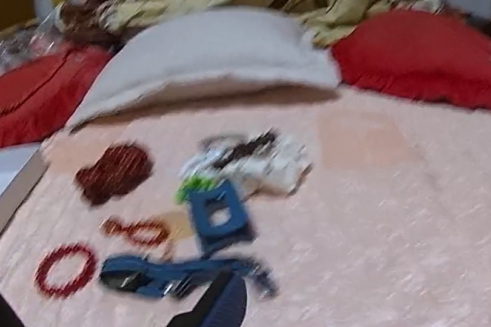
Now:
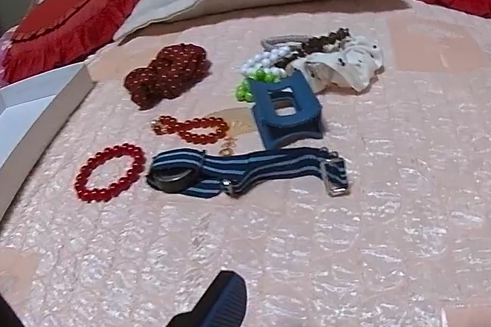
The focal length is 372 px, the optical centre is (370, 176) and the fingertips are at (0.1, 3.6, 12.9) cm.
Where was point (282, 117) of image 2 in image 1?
[214, 227]
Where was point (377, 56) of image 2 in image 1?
[304, 157]
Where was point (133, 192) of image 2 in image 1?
[87, 291]
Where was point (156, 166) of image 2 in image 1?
[106, 270]
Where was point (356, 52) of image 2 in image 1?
[282, 157]
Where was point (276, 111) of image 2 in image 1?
[209, 220]
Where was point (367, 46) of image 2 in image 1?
[294, 149]
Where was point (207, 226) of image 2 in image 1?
[153, 326]
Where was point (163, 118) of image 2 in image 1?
[112, 218]
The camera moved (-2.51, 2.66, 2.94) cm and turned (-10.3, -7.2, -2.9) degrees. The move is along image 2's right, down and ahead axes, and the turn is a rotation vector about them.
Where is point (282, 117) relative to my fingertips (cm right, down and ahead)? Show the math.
Match in image 1: (214, 227)
Lens distortion: too large to triangulate
Depth by eye ≈ 26.6 cm
Right of the camera ≈ -6.5 cm
Down from the camera ≈ -4.4 cm
Offset = (right, down, depth) - fingertips = (-6.5, -4.4, 26.6) - (0.1, 3.6, 12.9) = (-6.6, -8.0, 13.7) cm
Between the fingers? no
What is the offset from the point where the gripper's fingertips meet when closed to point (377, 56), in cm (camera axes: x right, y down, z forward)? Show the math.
Match in image 1: (304, 157)
Lens distortion: too large to triangulate
Depth by eye ≈ 34.5 cm
Right of the camera ≈ 0.7 cm
Down from the camera ≈ -11.6 cm
Offset = (right, down, depth) - fingertips = (0.7, -11.6, 34.5) - (0.1, 3.6, 12.9) = (0.6, -15.2, 21.6) cm
Between the fingers? no
